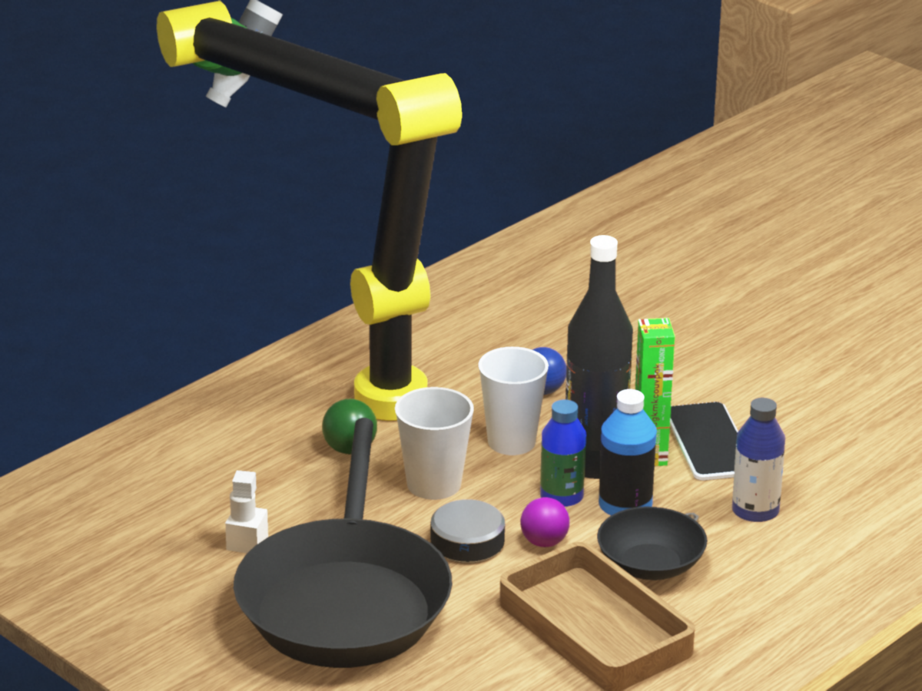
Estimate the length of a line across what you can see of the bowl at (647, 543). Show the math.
Real span ≈ 12.1 cm
Endpoints: (598, 543), (706, 543)
Apparent span = 706 - 598 = 108 px
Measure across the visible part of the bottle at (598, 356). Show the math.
Real span ≈ 7.4 cm
Endpoints: (567, 355), (631, 358)
Apparent span = √((631 - 567)² + (358 - 355)²) = 64 px
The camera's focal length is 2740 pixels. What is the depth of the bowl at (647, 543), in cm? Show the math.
Depth = focal length · real span / apparent span = 2740 · 12.1 / 108 = 307.0 cm
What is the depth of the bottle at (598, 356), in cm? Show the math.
Depth = focal length · real span / apparent span = 2740 · 7.4 / 64 = 316.8 cm
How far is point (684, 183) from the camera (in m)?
3.90
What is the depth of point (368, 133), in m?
5.98
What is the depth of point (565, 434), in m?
3.16
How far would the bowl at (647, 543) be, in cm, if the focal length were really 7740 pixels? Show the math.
Depth = focal length · real span / apparent span = 7740 · 12.1 / 108 = 867.2 cm
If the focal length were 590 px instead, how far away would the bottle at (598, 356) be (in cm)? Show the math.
Depth = focal length · real span / apparent span = 590 · 7.4 / 64 = 68.2 cm
